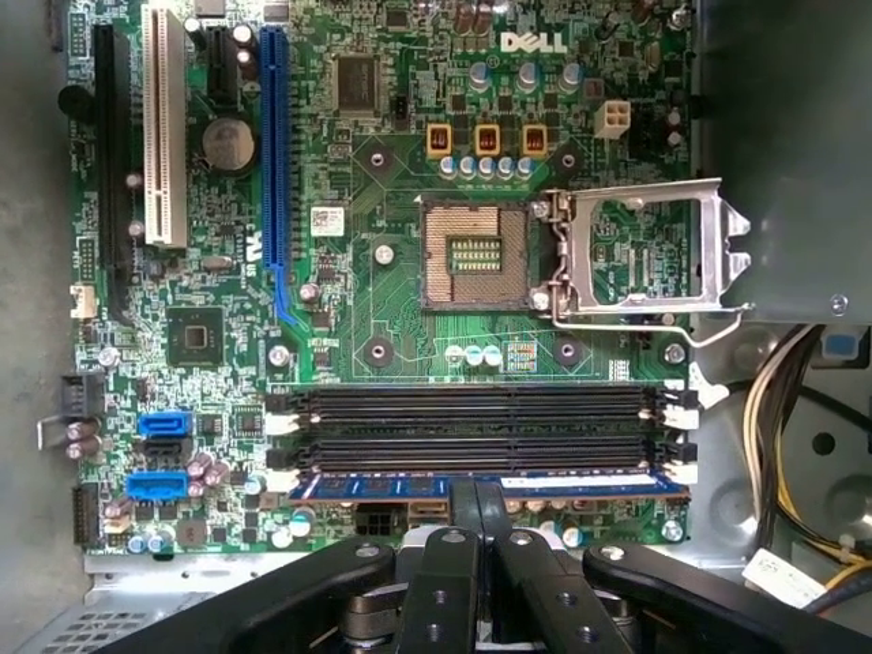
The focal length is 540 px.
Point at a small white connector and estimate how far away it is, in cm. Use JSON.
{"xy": [613, 116], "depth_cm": 20.1}
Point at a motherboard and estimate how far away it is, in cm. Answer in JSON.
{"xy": [324, 200], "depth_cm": 21.2}
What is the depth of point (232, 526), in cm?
21.6
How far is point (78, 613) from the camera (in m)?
0.207
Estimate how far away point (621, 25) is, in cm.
21.2
